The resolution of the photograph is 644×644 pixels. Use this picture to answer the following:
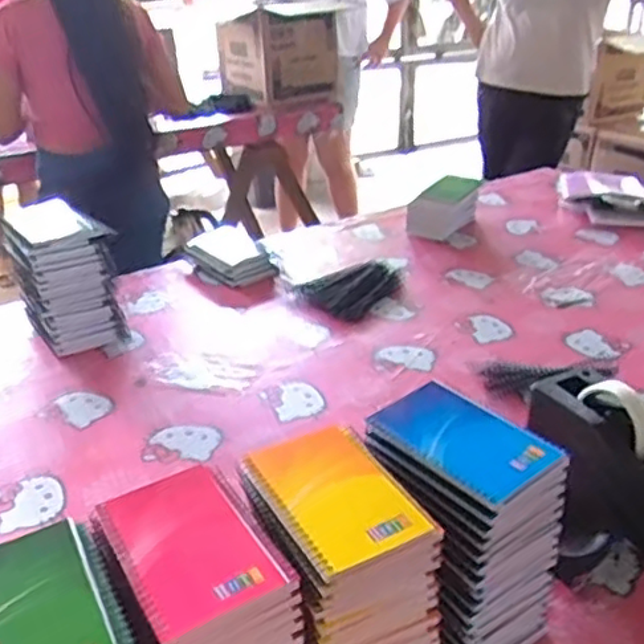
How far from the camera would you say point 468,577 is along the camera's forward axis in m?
0.539

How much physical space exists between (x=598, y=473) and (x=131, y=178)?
4.850 ft

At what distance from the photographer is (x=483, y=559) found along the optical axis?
52.9 centimetres

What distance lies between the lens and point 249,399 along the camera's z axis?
3.009ft

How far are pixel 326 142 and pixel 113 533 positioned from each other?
2.482m

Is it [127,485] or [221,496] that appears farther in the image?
[127,485]

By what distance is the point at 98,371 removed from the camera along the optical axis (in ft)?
3.242

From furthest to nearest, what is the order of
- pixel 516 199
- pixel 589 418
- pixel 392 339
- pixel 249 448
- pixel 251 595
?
pixel 516 199, pixel 392 339, pixel 249 448, pixel 589 418, pixel 251 595

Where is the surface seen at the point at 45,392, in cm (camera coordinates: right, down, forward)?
(-34.7, 8.9, 94.1)

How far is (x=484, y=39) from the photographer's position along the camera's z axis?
7.875 ft

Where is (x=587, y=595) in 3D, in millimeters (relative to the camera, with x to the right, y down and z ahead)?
(231, 238, 647)

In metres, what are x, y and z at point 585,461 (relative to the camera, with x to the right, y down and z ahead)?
(0.256, 0.136, 0.728)

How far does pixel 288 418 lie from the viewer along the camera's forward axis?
0.882 m

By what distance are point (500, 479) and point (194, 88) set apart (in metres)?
2.435

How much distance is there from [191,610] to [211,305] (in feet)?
2.402

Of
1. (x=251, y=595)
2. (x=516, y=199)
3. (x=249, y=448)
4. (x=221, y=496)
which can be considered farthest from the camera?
(x=516, y=199)

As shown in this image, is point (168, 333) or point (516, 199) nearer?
point (168, 333)

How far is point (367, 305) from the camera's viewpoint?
43.49 inches

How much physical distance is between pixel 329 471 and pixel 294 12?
190.1cm

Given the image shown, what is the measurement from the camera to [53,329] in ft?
3.309

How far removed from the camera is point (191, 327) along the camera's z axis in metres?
1.080

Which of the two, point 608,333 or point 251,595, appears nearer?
point 251,595

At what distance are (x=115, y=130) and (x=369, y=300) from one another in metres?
0.995
